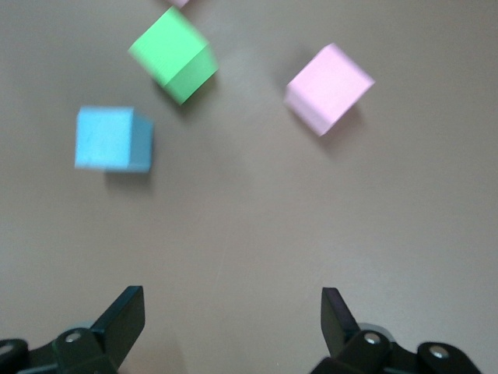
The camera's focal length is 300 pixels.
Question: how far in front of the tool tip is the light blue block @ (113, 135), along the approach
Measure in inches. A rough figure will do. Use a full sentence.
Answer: Counting only the direction the gripper points, the light blue block @ (113, 135) is ahead of the jaw tips by 7 inches.

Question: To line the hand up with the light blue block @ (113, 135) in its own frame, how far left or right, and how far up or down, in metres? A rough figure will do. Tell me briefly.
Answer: Shift 0.14 metres to the left and 0.11 metres up.

